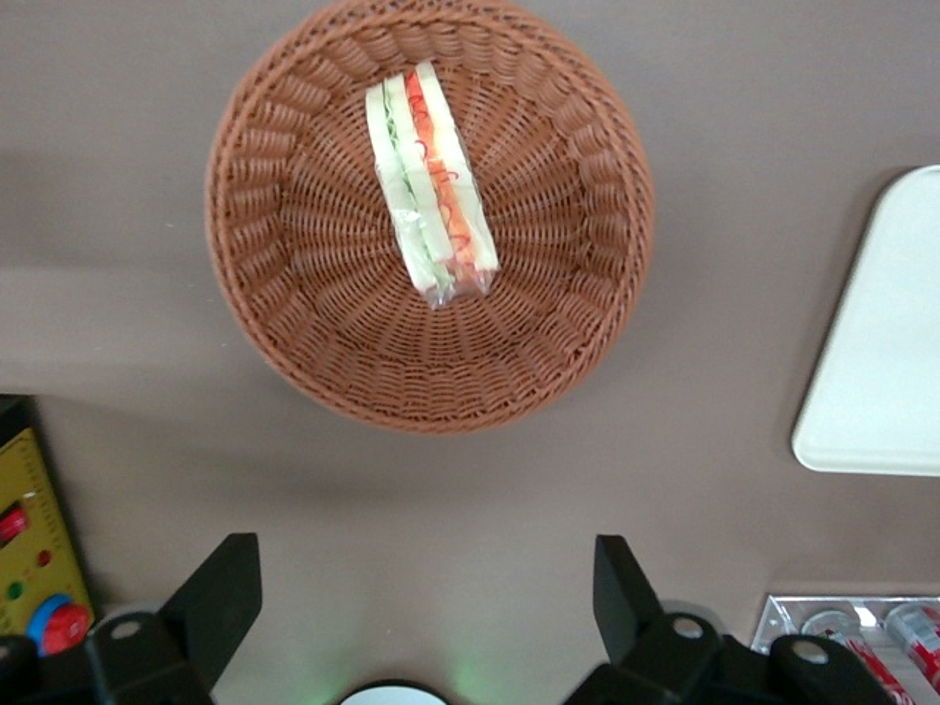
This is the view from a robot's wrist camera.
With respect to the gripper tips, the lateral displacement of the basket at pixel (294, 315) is five inches to the left.
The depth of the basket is seventeen inches.
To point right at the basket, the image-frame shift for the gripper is up.
